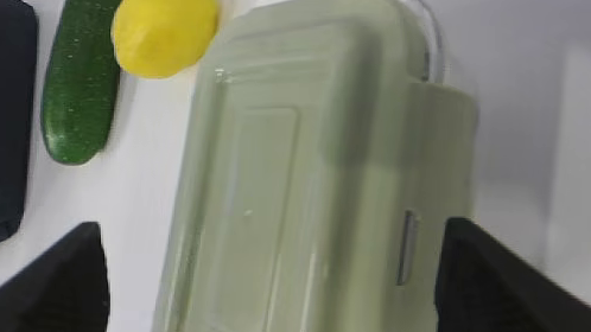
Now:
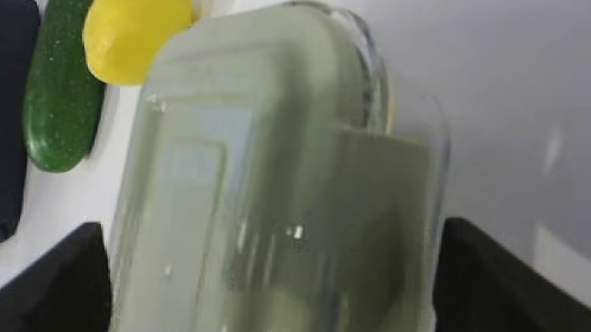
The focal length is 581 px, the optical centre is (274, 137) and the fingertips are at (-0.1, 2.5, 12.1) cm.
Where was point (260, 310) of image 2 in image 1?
[347, 231]
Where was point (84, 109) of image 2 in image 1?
[100, 104]
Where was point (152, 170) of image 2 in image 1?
[223, 136]
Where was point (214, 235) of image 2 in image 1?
[294, 179]
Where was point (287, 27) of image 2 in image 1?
[355, 4]
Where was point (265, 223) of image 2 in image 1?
[347, 162]
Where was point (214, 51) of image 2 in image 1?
[283, 30]
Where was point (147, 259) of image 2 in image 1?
[223, 206]
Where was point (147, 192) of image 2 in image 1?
[219, 155]
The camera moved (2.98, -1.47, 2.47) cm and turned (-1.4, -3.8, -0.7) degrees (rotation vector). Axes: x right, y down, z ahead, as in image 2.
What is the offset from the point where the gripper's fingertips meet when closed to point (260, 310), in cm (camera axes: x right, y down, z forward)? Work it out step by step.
Match in image 1: (347, 231)
Lens distortion: small
Corrected for the turn = (347, 231) rotated by (1.4, 3.8, 0.7) degrees = (385, 219)
Shift in x = 385 - 260 = 125 px
Pixels from centre = 385 - 274 = 111 px
Depth = (focal length · move right - pixels from centre · move ahead) / shift = (581 · 2.98 - 111 · 2.47) / 125 = (1731.38 - 274.17) / 125 = 1457.21 / 125 = 11.7 cm
Right of the camera = (x - centre x) · depth / focal length = (260 - 274) · 11.7 / 581 = -0.3 cm
Down from the camera = (y - centre y) · depth / focal length = (310 - 137) · 11.7 / 581 = 3.5 cm
From the fingertips = (right, down, depth) - fingertips = (-0.3, 3.5, 11.7) - (-0.1, 2.5, 12.1) = (-0.2, 1.0, -0.4) cm
If I closed now, would that point be between the fingertips? yes
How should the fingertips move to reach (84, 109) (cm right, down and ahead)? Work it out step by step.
Match in image 1: (100, 104)
Lens distortion: small
Corrected for the turn = (100, 104) rotated by (1.4, 3.8, 0.7) degrees = (141, 89)
Shift in x = 141 - 84 = 57 px
Pixels from centre = 141 - 274 = -133 px
Depth = (focal length · move right - pixels from centre · move ahead) / shift = (581 · 2.98 - (-133) · 2.47) / 57 = (1731.38 - (-328.51)) / 57 = 2059.89 / 57 = 36.1 cm
Right of the camera = (x - centre x) · depth / focal length = (84 - 274) · 36.1 / 581 = -11.8 cm
Down from the camera = (y - centre y) · depth / focal length = (109 - 137) · 36.1 / 581 = -1.7 cm
From the fingertips = (right, down, depth) - fingertips = (-11.8, -1.7, 36.1) - (-0.1, 2.5, 12.1) = (-11.7, -4.2, 24.0) cm
If I closed now, would that point be between the fingertips? no
